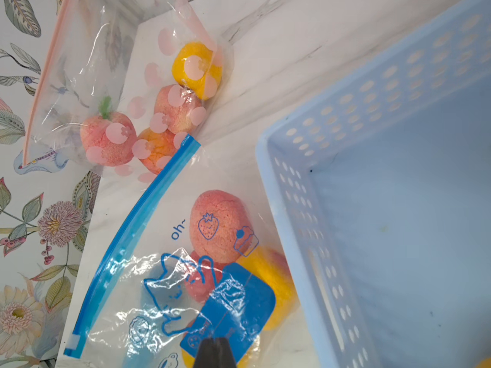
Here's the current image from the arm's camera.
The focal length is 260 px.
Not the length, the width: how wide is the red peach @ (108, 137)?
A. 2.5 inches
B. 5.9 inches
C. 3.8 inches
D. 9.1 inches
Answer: A
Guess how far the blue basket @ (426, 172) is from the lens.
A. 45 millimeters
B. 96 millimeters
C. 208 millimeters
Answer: C
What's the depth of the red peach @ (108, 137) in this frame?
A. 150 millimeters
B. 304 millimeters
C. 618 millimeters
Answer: B
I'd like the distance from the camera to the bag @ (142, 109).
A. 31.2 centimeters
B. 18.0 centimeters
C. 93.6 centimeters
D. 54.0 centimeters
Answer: A
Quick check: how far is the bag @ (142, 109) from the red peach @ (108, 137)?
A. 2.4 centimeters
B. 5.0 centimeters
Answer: B
